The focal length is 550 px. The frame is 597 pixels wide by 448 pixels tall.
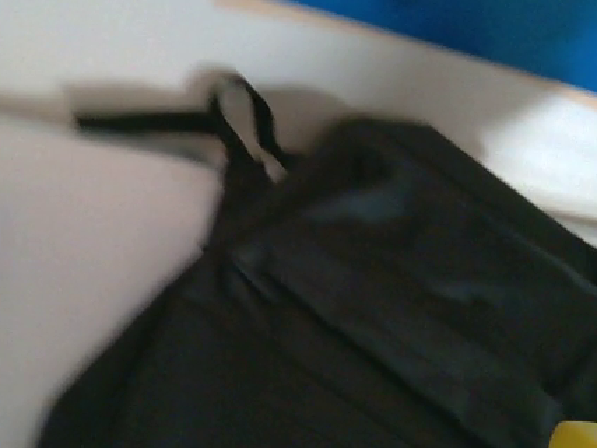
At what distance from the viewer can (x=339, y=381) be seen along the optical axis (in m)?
0.31

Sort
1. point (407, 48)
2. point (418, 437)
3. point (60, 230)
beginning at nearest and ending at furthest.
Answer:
point (418, 437) < point (60, 230) < point (407, 48)

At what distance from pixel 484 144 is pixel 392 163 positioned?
16.9 cm

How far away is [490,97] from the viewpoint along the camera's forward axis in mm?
498

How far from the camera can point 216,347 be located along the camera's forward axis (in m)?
0.30

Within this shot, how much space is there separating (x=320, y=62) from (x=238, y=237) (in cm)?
17.8

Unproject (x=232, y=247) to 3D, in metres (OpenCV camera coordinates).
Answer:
(-0.040, 0.014, 0.334)

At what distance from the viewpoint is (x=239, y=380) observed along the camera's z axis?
0.954 ft

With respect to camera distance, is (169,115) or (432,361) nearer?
(432,361)

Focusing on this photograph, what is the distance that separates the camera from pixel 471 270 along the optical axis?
37.8 cm

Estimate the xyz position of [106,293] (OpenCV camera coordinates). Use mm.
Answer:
(-122, 44, 341)

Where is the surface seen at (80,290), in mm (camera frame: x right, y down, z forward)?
(-137, 42, 335)

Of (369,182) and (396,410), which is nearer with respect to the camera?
(396,410)

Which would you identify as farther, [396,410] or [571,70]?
[571,70]

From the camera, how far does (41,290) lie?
12.79 inches

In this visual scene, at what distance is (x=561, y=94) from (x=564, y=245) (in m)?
0.16

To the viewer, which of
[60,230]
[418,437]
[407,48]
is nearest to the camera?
[418,437]

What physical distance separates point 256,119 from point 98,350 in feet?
0.73

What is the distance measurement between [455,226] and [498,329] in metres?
0.08

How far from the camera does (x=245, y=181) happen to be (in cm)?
42.8

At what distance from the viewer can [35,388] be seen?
286 mm

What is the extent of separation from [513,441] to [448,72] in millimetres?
296

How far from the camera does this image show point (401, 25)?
0.43 m
